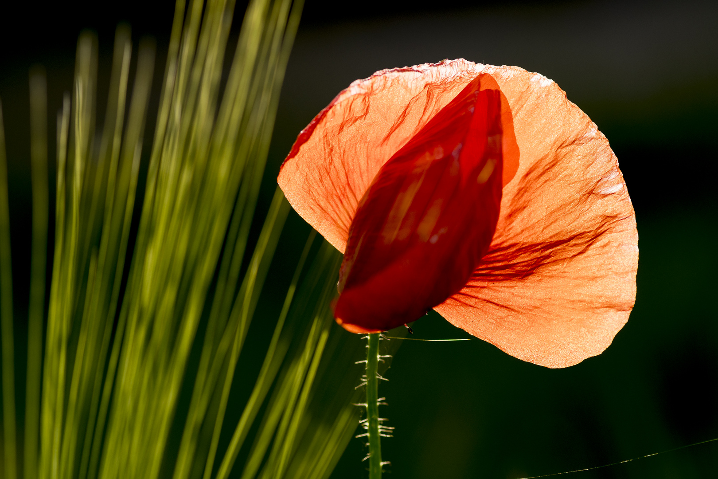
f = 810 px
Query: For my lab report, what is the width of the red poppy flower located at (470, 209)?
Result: 2 inches
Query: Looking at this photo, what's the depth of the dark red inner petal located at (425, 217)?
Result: 5 inches
